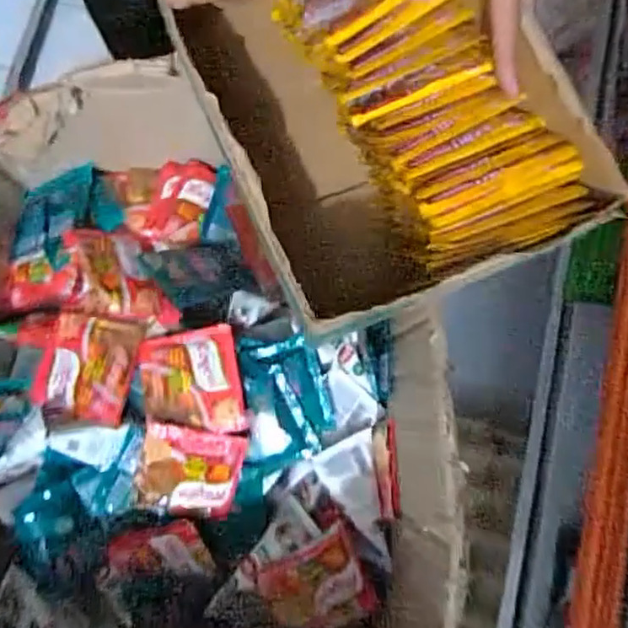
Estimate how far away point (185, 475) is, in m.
0.47
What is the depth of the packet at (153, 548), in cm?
47.7
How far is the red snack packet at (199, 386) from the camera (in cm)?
47.5
